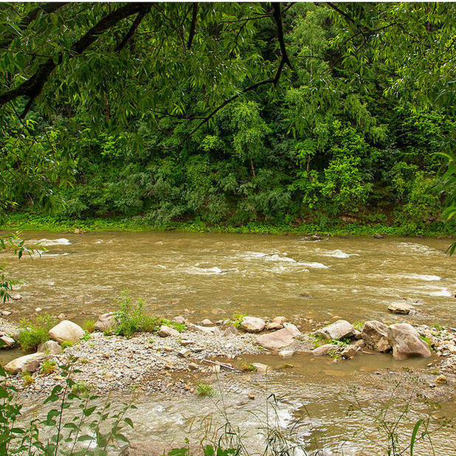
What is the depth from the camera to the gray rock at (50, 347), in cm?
560.5
